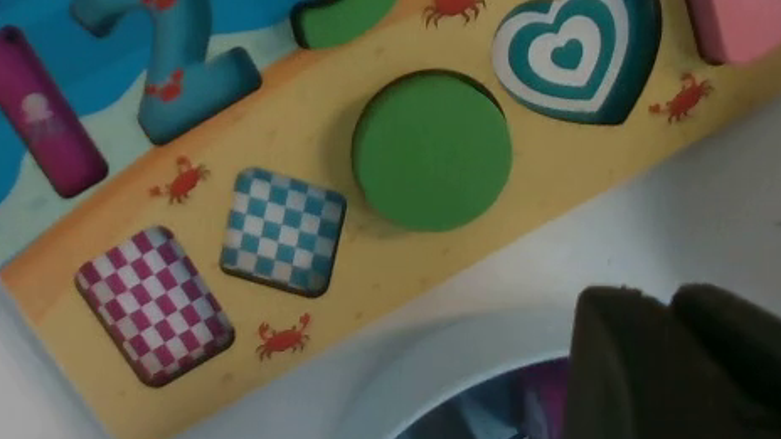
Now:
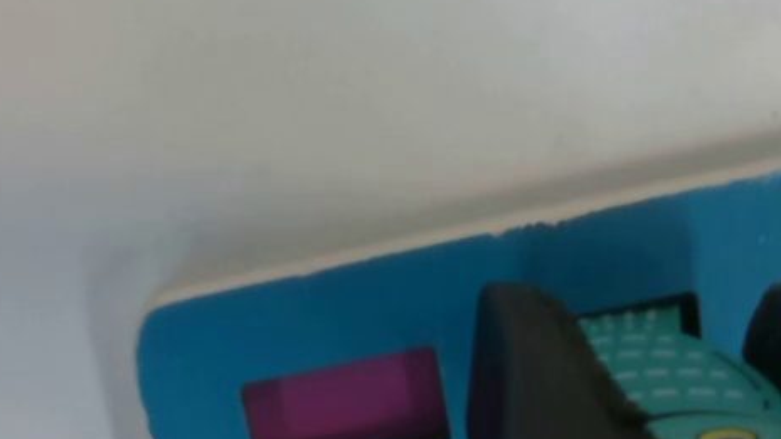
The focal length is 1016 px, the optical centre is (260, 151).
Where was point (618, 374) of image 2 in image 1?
on the gripper
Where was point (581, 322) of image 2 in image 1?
on the gripper
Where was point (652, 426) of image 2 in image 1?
on the gripper
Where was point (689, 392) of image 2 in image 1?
on the gripper
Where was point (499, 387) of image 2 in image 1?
on the gripper
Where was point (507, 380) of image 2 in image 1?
on the gripper
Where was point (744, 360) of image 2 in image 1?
on the gripper
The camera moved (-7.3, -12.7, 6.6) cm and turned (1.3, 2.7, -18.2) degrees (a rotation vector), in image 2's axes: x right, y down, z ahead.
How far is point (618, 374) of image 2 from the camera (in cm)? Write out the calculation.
Match in image 1: it moves with the camera, so can't triangulate
Estimated depth ≈ 9.1 cm
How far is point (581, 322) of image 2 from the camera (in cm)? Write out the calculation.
Match in image 1: it moves with the camera, so can't triangulate
Estimated depth ≈ 10.2 cm
